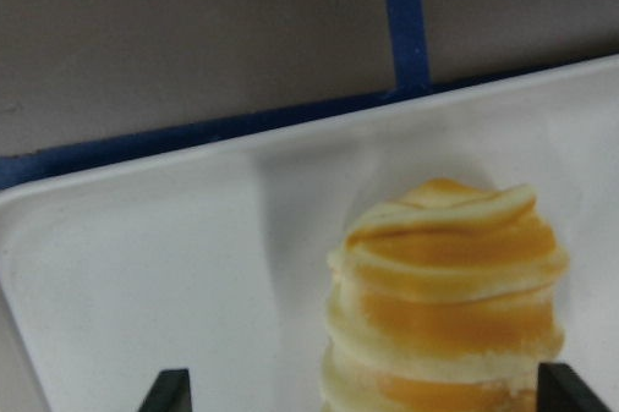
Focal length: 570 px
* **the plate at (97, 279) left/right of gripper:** Left.
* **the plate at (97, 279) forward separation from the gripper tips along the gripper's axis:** 0.6 inches.
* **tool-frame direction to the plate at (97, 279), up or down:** Up.
